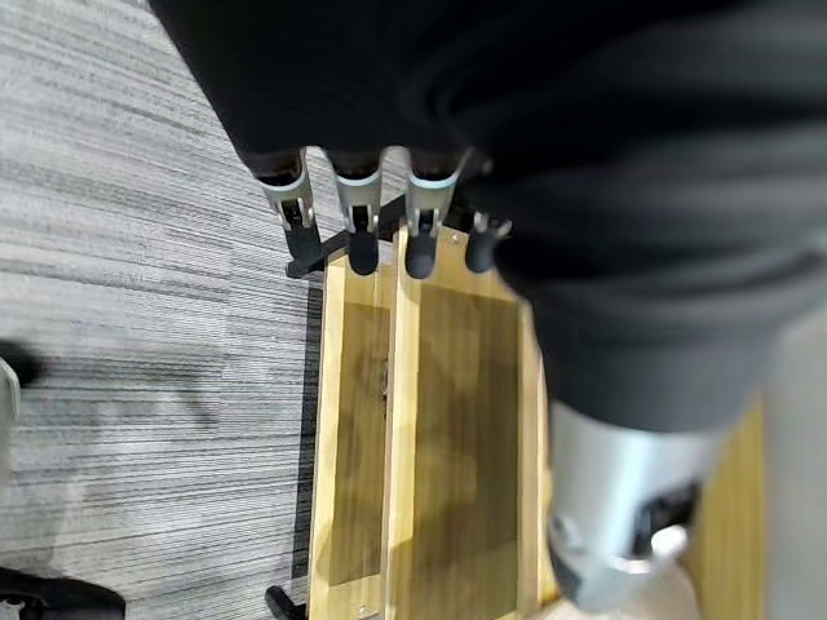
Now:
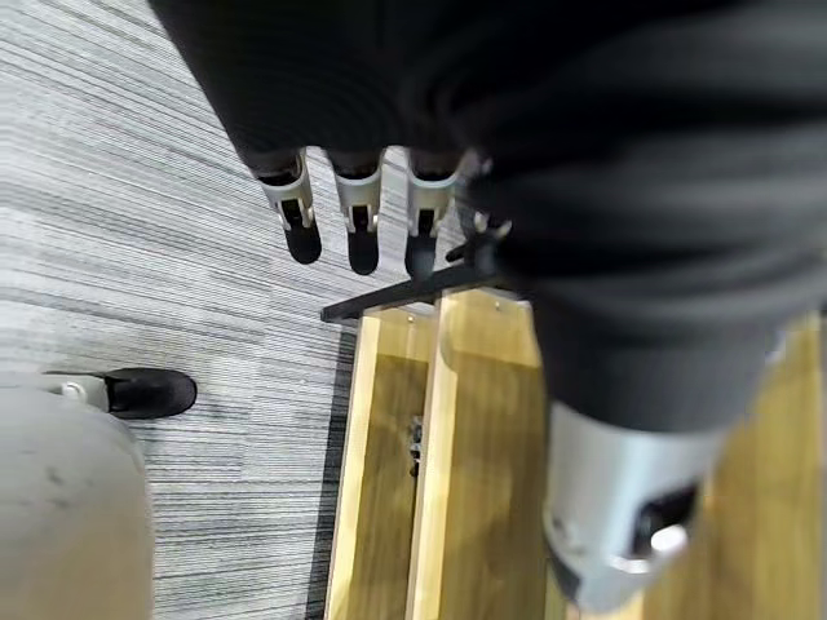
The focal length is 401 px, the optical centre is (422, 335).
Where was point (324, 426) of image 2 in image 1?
[299, 382]
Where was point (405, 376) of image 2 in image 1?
[374, 323]
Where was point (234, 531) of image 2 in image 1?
[215, 486]
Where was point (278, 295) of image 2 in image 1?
[240, 251]
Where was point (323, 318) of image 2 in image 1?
[289, 274]
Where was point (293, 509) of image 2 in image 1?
[274, 462]
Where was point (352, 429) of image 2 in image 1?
[324, 381]
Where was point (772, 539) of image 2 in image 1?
hidden
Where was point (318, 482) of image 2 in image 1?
[296, 435]
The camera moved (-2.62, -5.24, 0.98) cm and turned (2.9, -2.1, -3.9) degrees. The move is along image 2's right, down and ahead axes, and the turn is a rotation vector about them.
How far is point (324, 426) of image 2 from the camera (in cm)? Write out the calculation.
Match in image 1: (299, 382)
Lens distortion: small
Corrected for the turn = (299, 382) rotated by (-2.9, 2.1, 3.9) degrees = (311, 394)
Shift in y = 394 - 426 = -32 px
Pixels from centre = 394 - 335 = 59 px
Depth = (focal length * move down - pixels from centre * move ahead) / shift = (401 * (-5.24) - 59 * 0.98) / (-32) = (-2101.24 - 57.82) / (-32) = -2159.06 / (-32) = 67.5 cm
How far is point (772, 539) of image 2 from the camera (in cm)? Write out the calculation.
Match in image 1: hidden, so can't triangulate
Estimated depth: about 34.6 cm
